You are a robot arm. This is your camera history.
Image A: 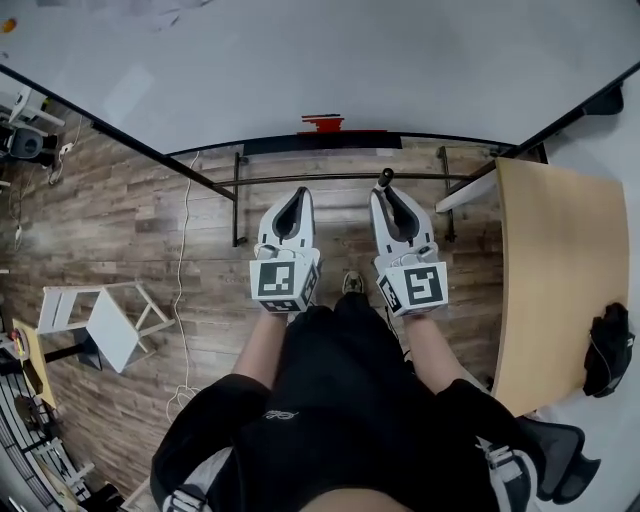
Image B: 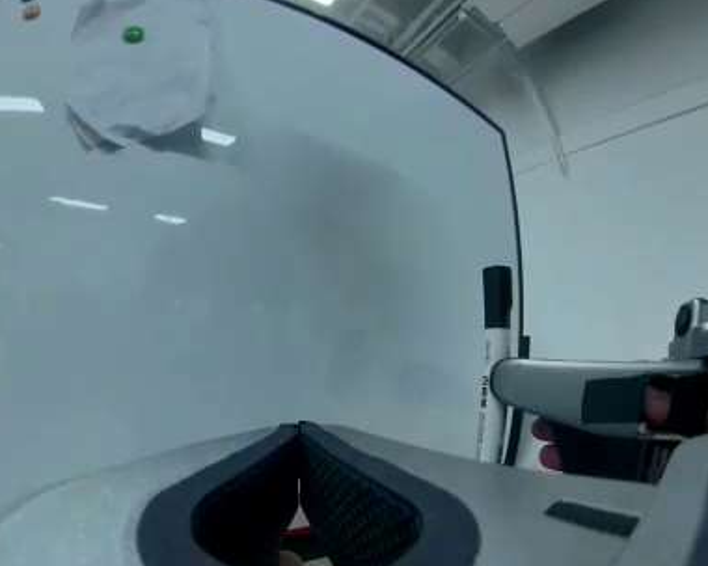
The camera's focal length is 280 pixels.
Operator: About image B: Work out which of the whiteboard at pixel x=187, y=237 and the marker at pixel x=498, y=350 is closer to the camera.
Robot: the marker
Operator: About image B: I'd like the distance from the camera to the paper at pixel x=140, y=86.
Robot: 9.6 inches
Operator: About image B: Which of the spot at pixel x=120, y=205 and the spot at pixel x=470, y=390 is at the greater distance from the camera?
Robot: the spot at pixel x=470, y=390
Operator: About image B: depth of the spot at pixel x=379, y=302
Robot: 16.7 inches
